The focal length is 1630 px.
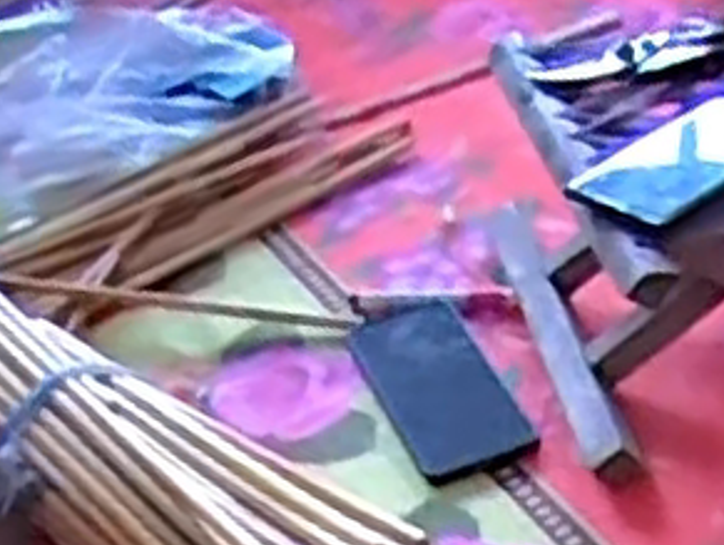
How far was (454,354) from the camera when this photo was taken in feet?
3.457

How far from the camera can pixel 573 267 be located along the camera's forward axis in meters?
1.082

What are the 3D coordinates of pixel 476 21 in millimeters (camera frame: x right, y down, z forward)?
(99, -218, 1414)

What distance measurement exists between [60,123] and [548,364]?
16.61 inches

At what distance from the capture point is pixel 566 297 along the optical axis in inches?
42.49

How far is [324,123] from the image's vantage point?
4.127 ft

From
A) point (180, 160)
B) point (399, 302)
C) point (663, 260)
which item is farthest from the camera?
point (180, 160)

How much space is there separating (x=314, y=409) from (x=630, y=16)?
517mm

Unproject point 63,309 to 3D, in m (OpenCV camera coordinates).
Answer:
(-0.206, 0.026, 1.125)

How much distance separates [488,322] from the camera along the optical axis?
3.561ft

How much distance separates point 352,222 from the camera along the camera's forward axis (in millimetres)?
1199

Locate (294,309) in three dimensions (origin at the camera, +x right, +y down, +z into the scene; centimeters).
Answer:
(-4.7, 2.6, 113.2)

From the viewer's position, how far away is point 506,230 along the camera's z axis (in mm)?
1168

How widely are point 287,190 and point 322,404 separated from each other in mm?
226

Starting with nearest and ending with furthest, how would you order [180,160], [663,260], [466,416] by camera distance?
[663,260] → [466,416] → [180,160]

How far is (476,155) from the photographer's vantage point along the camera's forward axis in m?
1.225

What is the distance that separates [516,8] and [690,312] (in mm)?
479

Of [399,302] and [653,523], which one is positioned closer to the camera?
[653,523]

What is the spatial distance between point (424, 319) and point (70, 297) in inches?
9.69

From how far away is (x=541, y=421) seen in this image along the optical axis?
3.303ft

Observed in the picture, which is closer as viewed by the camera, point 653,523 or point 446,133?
point 653,523

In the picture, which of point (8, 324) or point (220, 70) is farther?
point (220, 70)

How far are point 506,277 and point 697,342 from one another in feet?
0.544
